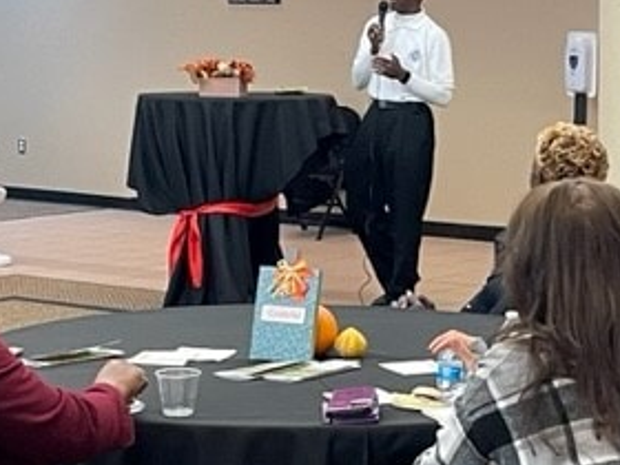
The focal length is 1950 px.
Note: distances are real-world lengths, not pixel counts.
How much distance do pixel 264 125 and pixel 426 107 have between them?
105 cm

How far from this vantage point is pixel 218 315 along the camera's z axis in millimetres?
4485

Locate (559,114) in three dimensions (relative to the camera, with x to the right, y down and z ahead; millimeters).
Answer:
(1489, -708, 11618)

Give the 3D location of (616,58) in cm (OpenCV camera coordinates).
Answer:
(144, -82, 911)

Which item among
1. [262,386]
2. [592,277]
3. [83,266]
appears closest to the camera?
[592,277]

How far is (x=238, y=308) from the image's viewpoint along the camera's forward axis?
4574 millimetres

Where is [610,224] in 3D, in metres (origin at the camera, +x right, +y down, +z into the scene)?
(0.43, -0.01, 2.76)

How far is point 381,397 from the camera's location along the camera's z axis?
3525 millimetres

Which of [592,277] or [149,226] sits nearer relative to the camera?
[592,277]

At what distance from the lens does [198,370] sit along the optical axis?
12.5ft

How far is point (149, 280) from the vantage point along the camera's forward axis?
10356 millimetres

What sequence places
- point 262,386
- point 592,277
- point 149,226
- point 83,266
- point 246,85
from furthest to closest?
point 149,226, point 83,266, point 246,85, point 262,386, point 592,277

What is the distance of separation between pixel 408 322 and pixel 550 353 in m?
1.63

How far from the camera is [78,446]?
288 centimetres

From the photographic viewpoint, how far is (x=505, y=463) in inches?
110

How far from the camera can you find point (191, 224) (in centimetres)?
821

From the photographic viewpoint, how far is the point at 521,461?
278cm

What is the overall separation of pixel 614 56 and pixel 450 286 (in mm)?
1664

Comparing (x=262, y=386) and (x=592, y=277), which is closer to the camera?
(x=592, y=277)

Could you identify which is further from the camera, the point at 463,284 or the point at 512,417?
the point at 463,284

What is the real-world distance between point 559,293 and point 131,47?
1125 cm

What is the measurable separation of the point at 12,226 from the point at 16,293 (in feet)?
10.4

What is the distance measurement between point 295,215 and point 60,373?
8908 millimetres
